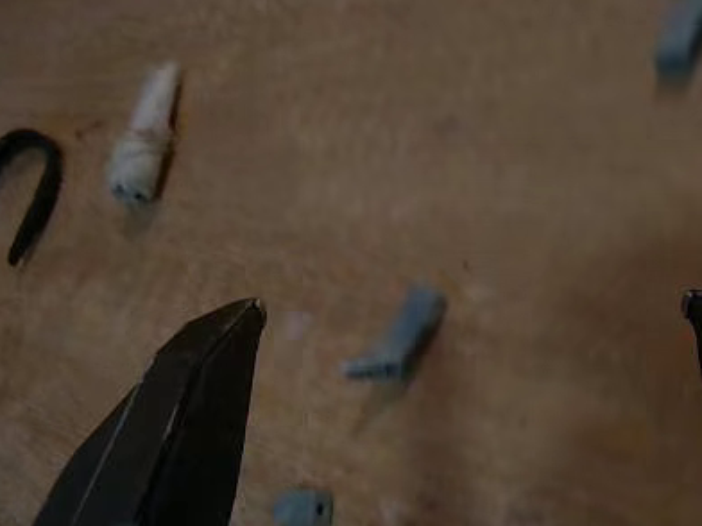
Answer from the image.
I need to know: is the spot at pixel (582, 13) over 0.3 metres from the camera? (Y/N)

N

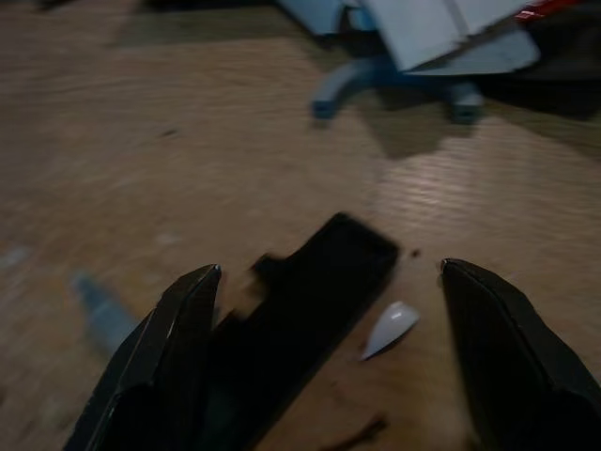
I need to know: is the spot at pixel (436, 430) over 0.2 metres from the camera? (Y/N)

N

